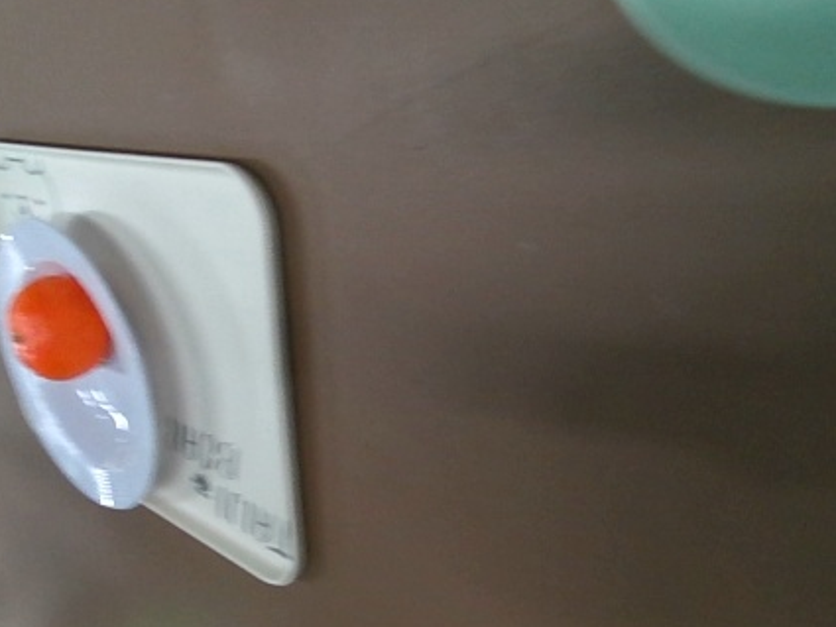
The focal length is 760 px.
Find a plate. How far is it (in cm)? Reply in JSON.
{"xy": [109, 447], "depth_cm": 61.6}
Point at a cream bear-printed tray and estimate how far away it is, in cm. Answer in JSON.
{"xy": [217, 297], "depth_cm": 45.0}
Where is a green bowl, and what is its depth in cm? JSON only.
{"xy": [787, 4], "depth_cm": 19.3}
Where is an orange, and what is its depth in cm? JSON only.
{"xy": [59, 327], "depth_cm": 50.8}
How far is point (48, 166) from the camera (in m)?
0.55
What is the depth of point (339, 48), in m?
0.33
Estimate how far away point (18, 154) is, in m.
0.57
